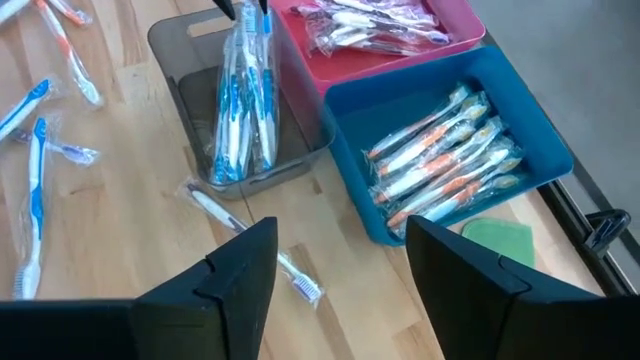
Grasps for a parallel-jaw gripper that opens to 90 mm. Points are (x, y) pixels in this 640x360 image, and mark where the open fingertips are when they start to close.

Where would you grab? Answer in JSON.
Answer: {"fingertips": [[23, 201], [56, 197]]}

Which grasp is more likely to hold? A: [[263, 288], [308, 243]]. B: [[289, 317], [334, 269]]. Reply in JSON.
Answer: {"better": "B", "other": "slips"}

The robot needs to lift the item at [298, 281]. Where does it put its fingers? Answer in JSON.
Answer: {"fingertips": [[288, 297], [314, 267]]}

